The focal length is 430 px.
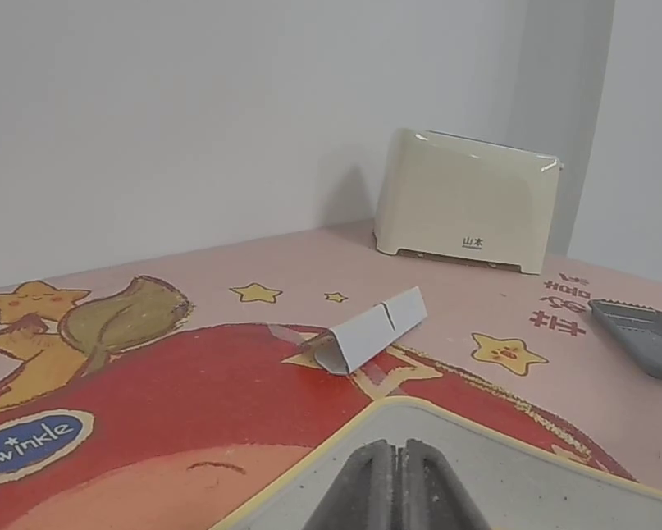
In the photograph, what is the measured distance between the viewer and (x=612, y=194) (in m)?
1.11

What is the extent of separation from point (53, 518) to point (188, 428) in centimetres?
7.3

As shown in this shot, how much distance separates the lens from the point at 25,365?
21.1cm

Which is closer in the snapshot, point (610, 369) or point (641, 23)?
point (610, 369)

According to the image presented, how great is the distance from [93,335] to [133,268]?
123 millimetres

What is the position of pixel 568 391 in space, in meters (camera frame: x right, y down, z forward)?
(0.160, 0.090, 0.262)

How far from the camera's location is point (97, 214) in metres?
0.34

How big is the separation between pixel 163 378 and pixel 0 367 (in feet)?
0.30

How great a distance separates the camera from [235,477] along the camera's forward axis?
170mm

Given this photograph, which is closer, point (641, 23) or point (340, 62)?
point (340, 62)

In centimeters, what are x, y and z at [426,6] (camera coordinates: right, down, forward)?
(15.7, -45.2, 65.8)

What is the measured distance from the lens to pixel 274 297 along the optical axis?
359mm

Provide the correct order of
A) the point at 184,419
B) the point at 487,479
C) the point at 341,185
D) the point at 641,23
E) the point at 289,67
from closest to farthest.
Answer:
the point at 487,479, the point at 184,419, the point at 289,67, the point at 341,185, the point at 641,23

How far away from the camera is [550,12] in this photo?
1.08 m

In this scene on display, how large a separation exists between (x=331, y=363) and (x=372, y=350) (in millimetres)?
30

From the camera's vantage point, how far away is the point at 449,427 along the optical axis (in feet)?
0.70

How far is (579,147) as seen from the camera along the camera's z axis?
112.5 centimetres

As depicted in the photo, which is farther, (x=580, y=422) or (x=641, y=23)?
(x=641, y=23)

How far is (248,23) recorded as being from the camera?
1.315 ft

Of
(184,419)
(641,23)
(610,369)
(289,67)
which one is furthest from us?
(641,23)

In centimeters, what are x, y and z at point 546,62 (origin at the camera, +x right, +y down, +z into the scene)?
(64.9, -61.9, 112.0)

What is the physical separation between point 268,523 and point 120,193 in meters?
0.30

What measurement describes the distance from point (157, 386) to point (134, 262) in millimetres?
194
